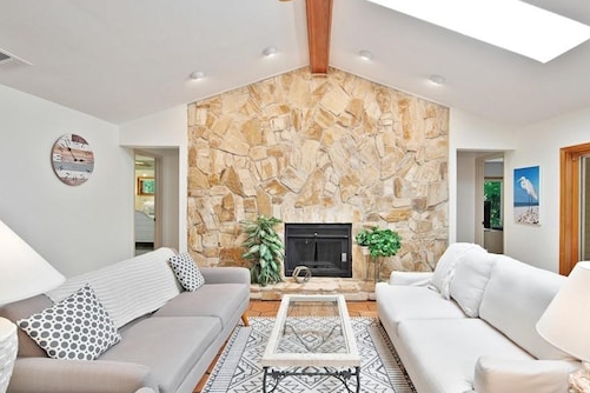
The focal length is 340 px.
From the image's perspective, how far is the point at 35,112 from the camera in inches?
136

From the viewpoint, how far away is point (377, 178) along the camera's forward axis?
4.89 m

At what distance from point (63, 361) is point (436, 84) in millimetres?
4383

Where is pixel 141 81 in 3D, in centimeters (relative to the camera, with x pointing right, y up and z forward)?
(-165, 125, 387)

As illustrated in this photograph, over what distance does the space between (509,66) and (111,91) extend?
161 inches

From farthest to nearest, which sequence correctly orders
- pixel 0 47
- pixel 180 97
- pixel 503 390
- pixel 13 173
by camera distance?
pixel 180 97, pixel 13 173, pixel 0 47, pixel 503 390

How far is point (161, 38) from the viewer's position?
3161mm

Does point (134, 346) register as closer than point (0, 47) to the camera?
Yes

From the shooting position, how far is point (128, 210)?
5.05 metres

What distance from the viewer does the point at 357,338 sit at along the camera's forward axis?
314 centimetres

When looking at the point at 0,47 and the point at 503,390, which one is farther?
the point at 0,47

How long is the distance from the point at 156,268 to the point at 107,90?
206cm

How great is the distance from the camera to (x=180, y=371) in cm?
187

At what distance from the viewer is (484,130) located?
15.5ft

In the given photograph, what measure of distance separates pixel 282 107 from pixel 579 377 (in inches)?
177

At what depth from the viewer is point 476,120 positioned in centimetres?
473

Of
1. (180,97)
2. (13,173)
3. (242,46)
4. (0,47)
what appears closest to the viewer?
(0,47)

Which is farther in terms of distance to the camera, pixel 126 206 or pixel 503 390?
pixel 126 206

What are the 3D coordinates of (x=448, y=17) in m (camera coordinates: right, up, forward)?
(1.35, 1.57, 2.98)

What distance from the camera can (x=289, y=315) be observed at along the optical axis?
2.77 m

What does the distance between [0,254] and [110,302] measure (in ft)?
4.69

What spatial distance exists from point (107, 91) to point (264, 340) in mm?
3068

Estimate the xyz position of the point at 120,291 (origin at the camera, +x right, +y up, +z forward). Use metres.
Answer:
(-1.25, -0.69, 2.56)
